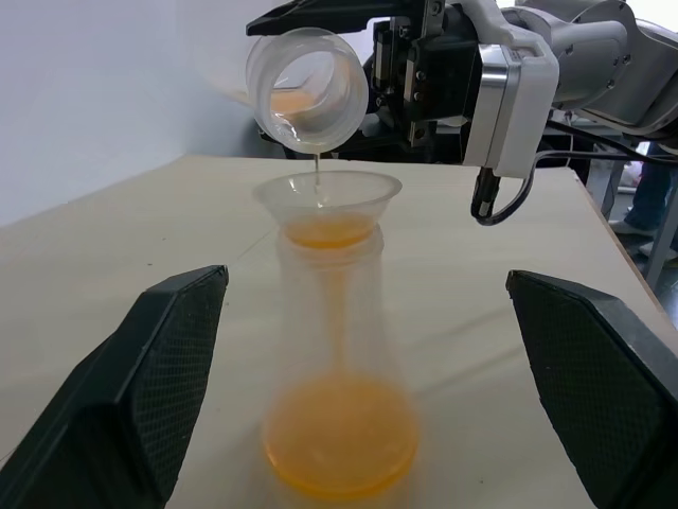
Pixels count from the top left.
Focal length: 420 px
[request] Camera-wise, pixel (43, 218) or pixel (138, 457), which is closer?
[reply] Pixel (138, 457)
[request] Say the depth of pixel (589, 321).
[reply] 0.071 m
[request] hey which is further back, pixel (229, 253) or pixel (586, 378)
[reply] Pixel (229, 253)
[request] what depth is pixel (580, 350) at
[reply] 0.073 m
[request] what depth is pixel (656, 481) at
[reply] 0.060 m
